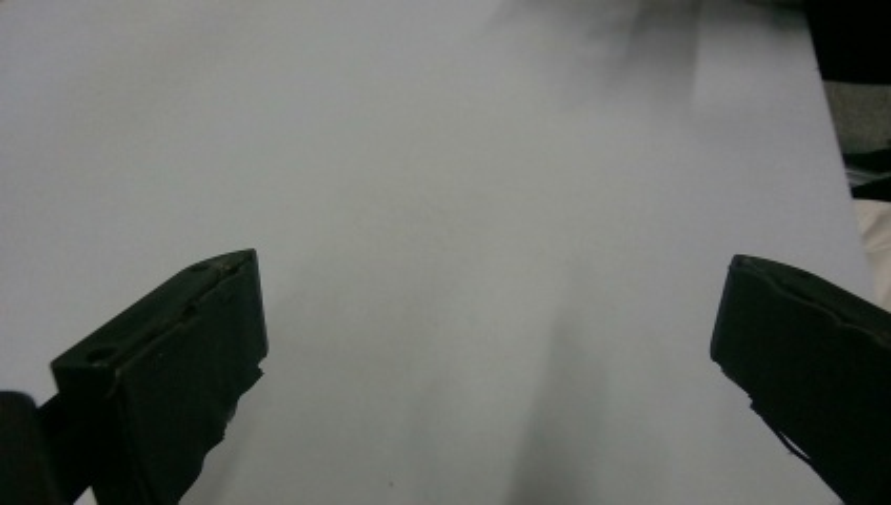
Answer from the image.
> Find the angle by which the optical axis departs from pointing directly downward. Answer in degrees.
37°
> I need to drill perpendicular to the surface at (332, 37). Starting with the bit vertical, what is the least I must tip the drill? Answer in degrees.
0°
